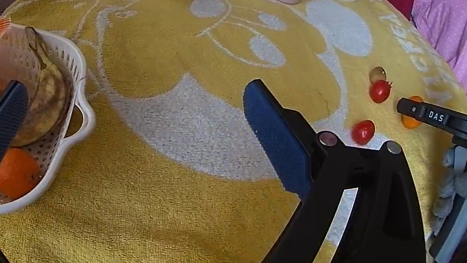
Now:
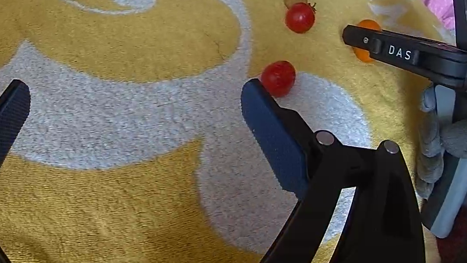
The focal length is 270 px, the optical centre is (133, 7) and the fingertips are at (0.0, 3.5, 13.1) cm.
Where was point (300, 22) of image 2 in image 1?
[379, 95]
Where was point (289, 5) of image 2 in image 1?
[373, 80]
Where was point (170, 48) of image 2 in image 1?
[295, 99]
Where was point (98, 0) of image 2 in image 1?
[243, 51]
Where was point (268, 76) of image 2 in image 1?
[355, 131]
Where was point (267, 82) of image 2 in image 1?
[355, 135]
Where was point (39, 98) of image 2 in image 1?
[205, 123]
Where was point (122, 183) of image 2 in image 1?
[265, 191]
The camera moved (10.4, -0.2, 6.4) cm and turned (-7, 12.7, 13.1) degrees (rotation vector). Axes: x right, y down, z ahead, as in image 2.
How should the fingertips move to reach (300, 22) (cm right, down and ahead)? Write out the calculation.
In image 1: (379, 95)
Lens distortion: too large to triangulate
Estimated depth ≈ 21.5 cm
Right of the camera ≈ 15.5 cm
Down from the camera ≈ 1.4 cm
From the fingertips = (right, down, depth) − fingertips = (15.5, 1.4, 21.5) − (0.0, 3.5, 13.1) = (15.5, -2.1, 8.4) cm
Would the fingertips close on that exact spot? no
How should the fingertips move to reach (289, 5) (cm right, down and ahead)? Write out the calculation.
In image 1: (373, 80)
Lens distortion: too large to triangulate
Estimated depth ≈ 24.4 cm
Right of the camera ≈ 16.1 cm
Down from the camera ≈ -0.2 cm
From the fingertips = (right, down, depth) − fingertips = (16.1, -0.2, 24.4) − (0.0, 3.5, 13.1) = (16.1, -3.7, 11.3) cm
Would the fingertips close on that exact spot? no
